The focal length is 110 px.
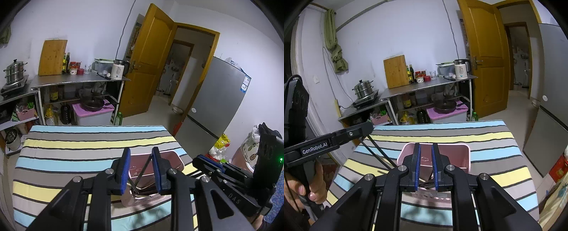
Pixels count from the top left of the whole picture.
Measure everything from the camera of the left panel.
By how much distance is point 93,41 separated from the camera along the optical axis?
1.055 m

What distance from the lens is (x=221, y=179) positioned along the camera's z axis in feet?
0.325

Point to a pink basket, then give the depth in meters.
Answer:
[180,160], 0.266 meters

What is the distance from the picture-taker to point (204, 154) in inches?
44.57

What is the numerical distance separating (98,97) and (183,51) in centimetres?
292.6

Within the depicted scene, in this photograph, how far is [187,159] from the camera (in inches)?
18.13

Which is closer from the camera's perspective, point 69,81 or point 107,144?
point 107,144

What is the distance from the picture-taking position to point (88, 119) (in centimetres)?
121.7

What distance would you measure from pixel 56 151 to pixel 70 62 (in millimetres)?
1263

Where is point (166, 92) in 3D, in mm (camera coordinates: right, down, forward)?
(996, -1150, 3990)

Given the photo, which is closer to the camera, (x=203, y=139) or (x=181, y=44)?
(x=203, y=139)

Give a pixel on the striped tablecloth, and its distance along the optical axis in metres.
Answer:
[70,142], 0.365 metres

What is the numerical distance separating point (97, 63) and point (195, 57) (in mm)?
2483

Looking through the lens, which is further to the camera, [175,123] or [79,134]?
[175,123]

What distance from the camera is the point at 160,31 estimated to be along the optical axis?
1.237 m

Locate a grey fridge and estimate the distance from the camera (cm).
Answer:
(218, 99), 91.0 cm

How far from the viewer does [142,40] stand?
1203 mm

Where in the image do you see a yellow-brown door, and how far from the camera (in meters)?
[150,62], 1.570 meters

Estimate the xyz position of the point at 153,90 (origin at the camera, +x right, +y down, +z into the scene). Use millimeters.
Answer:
(256, -631, 2093)

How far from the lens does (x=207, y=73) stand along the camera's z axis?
0.915 metres

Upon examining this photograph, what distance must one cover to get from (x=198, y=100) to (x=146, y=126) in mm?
785

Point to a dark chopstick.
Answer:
(144, 168)
